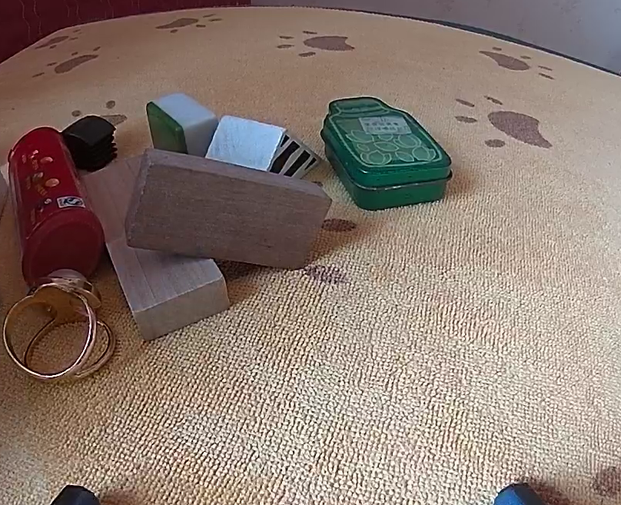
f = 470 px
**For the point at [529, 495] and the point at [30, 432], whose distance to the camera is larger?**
point at [30, 432]

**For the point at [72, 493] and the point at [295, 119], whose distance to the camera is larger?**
point at [295, 119]

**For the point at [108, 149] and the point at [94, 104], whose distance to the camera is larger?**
point at [94, 104]

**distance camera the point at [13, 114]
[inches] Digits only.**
11.5

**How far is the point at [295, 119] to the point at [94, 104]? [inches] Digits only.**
5.5

